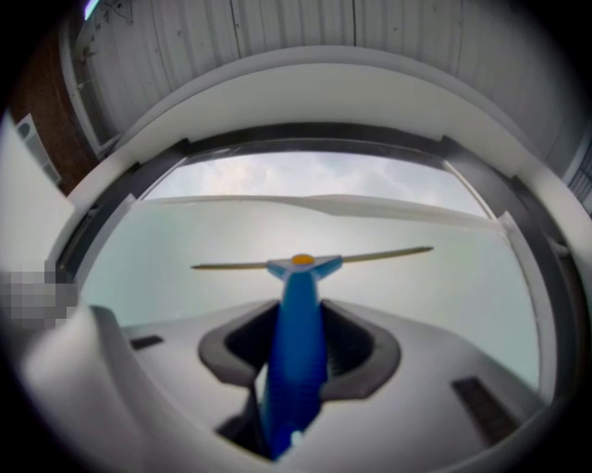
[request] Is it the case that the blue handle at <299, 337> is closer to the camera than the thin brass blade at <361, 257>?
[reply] Yep.
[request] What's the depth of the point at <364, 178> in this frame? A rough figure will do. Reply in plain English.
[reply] Looking through the camera, the point at <364, 178> is about 458 mm away.
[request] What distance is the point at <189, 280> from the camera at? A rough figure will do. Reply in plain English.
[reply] By my estimate, the point at <189, 280> is 206 mm from the camera.
